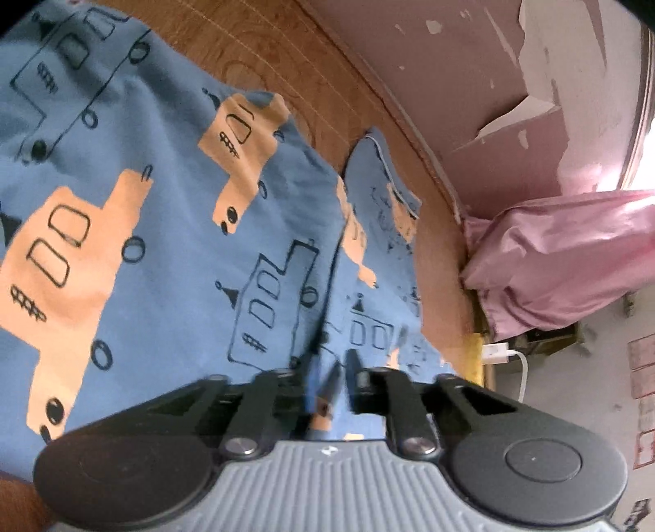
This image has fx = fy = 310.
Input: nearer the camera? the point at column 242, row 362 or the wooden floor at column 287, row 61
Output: point at column 242, row 362
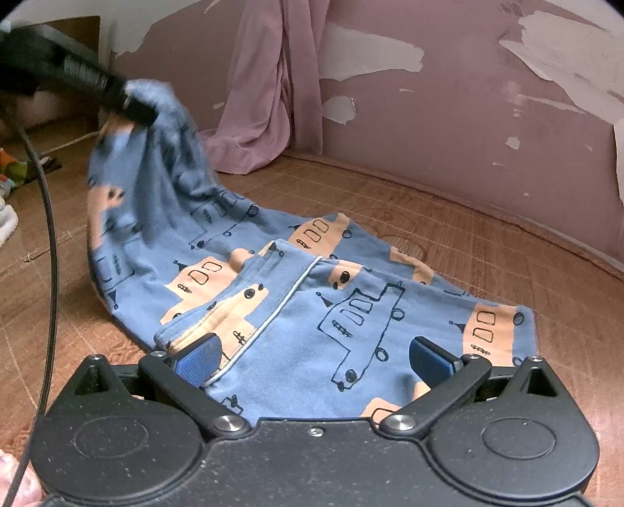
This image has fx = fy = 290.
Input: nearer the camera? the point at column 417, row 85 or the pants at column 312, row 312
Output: pants at column 312, row 312
